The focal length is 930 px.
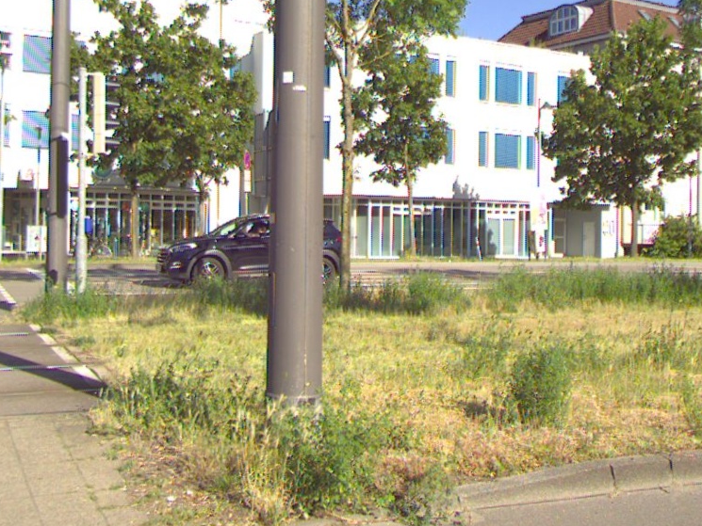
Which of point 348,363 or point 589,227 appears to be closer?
point 348,363

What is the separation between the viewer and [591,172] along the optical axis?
3909 centimetres

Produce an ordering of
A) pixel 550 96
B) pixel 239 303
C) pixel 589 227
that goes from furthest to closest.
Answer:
pixel 589 227 > pixel 550 96 > pixel 239 303

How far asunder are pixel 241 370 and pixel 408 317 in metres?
5.23

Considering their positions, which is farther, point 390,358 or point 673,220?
point 673,220

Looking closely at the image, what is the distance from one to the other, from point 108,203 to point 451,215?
1824cm

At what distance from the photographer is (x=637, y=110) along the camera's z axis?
37.2 meters

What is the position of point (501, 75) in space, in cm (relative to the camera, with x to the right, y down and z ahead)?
(793, -952, 4892)

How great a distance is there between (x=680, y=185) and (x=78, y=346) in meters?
55.2

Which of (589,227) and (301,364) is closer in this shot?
(301,364)

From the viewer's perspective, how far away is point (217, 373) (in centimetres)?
716

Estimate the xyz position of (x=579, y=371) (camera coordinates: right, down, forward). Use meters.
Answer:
(1.92, 0.88, 7.98)

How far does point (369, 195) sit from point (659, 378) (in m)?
48.0

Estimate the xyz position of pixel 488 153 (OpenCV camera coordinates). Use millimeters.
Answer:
(7145, -5512, 48462)

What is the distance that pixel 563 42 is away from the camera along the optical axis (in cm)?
5845

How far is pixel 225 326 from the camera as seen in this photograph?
11436 mm

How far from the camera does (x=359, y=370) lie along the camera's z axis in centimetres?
811

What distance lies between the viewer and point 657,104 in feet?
121

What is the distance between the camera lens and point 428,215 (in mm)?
47116

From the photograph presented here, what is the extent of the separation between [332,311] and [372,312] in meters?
0.64

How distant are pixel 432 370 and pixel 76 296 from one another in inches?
266

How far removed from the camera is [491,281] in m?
15.9

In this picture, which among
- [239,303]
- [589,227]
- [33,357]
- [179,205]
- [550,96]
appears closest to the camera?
[33,357]
